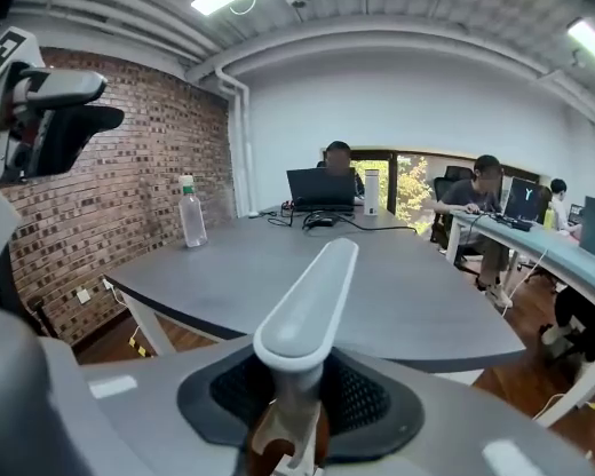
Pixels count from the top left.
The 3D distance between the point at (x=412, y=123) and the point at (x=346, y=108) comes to 0.82 metres.
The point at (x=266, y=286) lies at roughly 0.25 metres from the camera.
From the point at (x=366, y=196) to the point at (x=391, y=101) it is 1.88 metres.
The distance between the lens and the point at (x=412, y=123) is 1.63 metres.
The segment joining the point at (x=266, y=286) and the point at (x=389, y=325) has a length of 0.17 metres.
